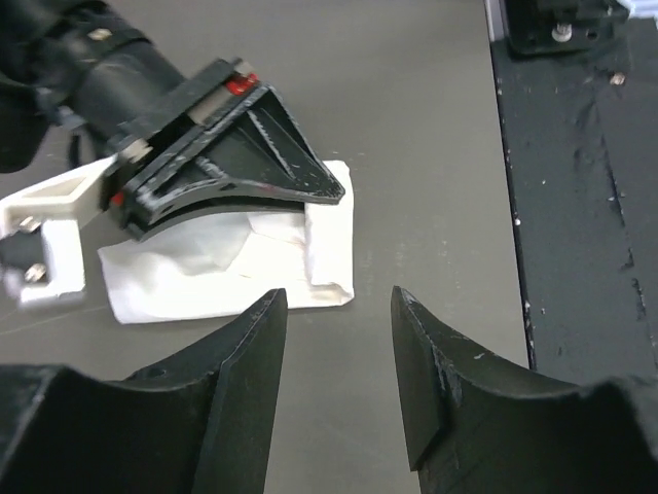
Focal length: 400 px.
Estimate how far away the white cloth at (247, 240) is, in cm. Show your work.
Physical span ≈ 17.5 cm
Endpoints: (100, 255), (352, 231)
Span in pixels = √((352 − 100)² + (255 − 231)²) = 253 px
Distance from the camera = focal length × physical span ÷ span in pixels = 400 × 17.5 ÷ 253 = 27.7 cm
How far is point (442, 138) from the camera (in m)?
0.28
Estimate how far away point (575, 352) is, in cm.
22.2
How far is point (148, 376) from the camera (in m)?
0.07
